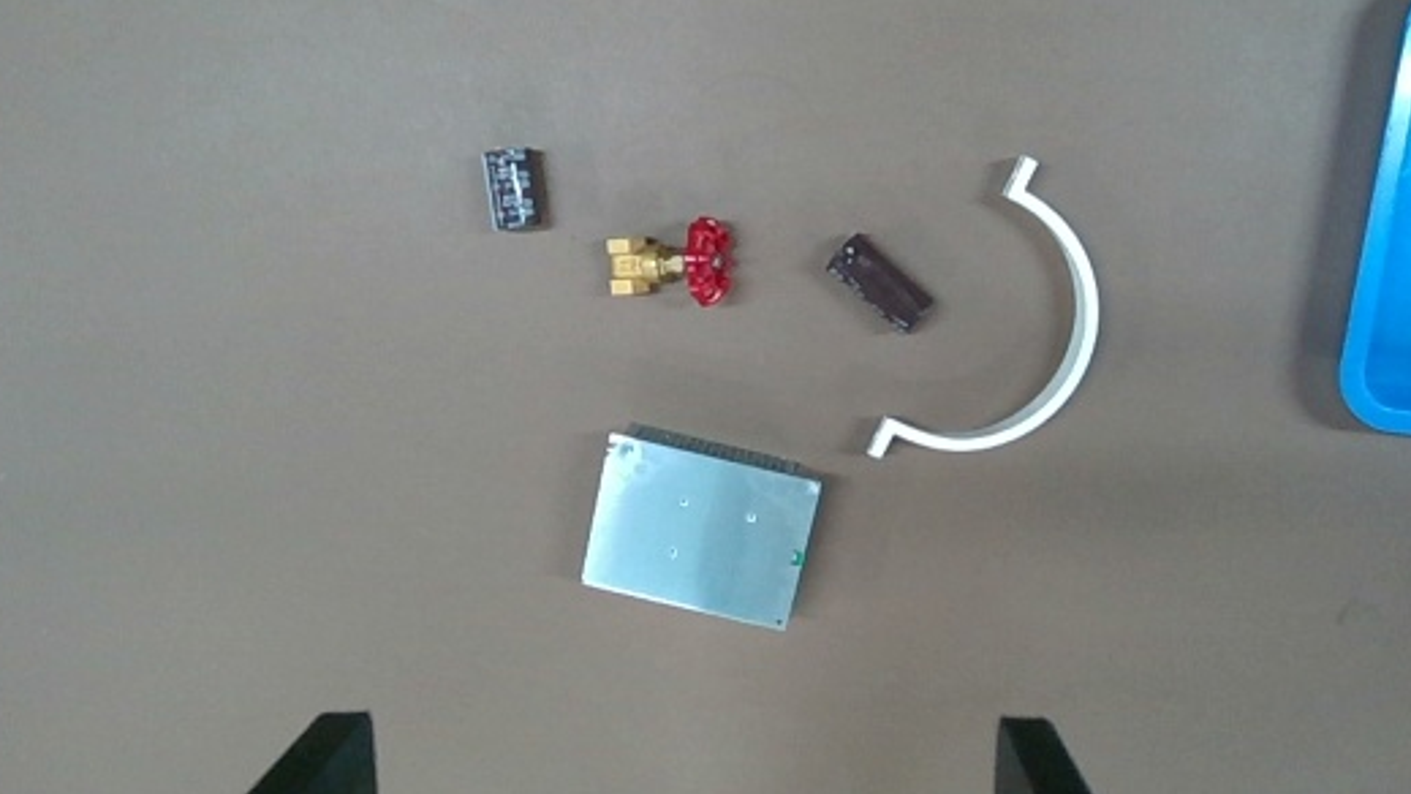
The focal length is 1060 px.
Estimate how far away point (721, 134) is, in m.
0.635
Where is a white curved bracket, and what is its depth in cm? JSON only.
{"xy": [1018, 188], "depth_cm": 60.8}
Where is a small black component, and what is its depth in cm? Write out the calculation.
Location: (860, 267)
Edges: (840, 247), (920, 316)
Size in pixels = √((920 - 840)² + (316 - 247)²) = 106 px
Physical size ≈ 6.3 cm
Distance from the camera = focal length · physical size / size in pixels = 1060 · 6.3 / 106 = 63.0 cm
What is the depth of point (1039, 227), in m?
0.634
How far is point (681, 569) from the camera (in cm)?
64.8
